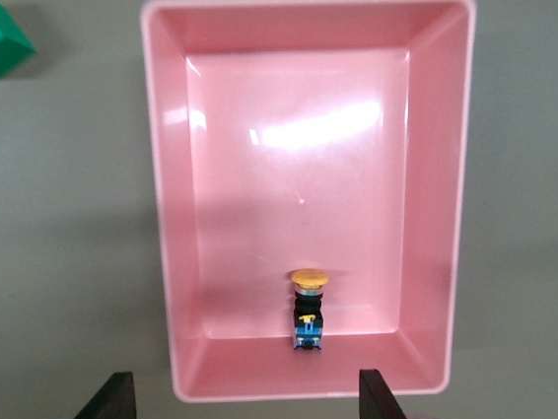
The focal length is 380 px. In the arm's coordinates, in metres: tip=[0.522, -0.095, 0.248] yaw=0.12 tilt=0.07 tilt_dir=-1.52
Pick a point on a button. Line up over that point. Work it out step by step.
Button: pixel (309, 311)
Spot straight below the gripper: (261, 249)
Error right in the image ≈ 0.048 m
Error up in the image ≈ -0.058 m
Image right, in the arm's axes = (cos(yaw), sin(yaw)) = (cos(0.12), sin(0.12)) = (0.993, 0.120)
Image up, in the arm's axes = (-sin(yaw), cos(yaw)) = (-0.120, 0.993)
Move = error right × image right + error up × image up = 0.048 × (0.993, 0.120) + (-0.058) × (-0.120, 0.993) = (0.055, -0.052) m
Target = tip + move = (0.522, -0.095) + (0.055, -0.052) = (0.577, -0.147) m
Distance to move = √(0.055² + (-0.052)²) = 0.076 m
Lined up to begin with (within 0.02 m)? 0.076 ≥ 0.02, so no
